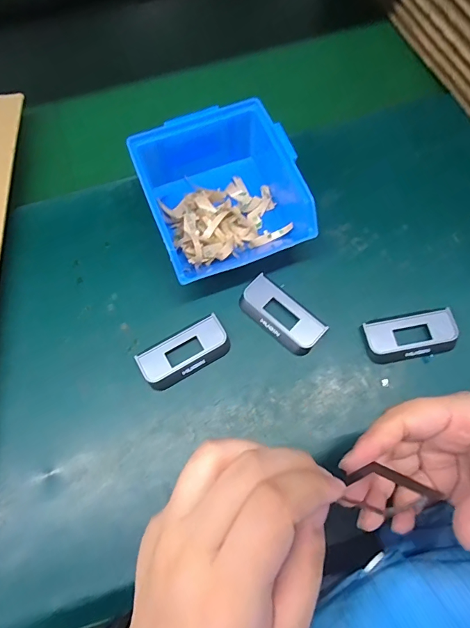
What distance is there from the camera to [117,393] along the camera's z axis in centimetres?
33.6

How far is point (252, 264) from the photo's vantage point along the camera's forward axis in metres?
0.357

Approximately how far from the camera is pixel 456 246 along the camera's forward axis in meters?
0.371

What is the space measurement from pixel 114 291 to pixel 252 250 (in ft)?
0.418

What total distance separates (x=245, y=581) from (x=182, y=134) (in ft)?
1.080

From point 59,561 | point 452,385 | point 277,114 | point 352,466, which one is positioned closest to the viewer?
point 352,466

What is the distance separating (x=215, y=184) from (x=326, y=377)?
21.0 cm

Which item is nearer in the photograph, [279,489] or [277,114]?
[279,489]

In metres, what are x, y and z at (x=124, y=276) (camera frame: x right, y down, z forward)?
(-0.098, -0.034, 0.361)

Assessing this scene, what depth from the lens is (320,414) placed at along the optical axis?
321mm

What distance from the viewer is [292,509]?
0.161 m

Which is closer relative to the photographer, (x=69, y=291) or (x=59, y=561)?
(x=59, y=561)

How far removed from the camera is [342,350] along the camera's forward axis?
1.113 ft

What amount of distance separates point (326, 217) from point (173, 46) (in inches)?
22.03

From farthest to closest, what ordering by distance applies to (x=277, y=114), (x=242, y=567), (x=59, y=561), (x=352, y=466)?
(x=277, y=114), (x=59, y=561), (x=352, y=466), (x=242, y=567)

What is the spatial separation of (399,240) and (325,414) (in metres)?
0.175

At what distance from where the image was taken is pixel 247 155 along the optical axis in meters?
0.400

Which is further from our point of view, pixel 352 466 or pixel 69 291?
pixel 69 291

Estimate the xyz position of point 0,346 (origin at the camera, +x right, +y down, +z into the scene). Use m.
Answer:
(-0.191, 0.026, 0.329)

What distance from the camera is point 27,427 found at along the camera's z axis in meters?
0.318

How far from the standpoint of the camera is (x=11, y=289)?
0.348 meters

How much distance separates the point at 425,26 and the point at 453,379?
0.382 metres

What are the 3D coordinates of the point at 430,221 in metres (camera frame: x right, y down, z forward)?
(0.183, -0.086, 0.380)
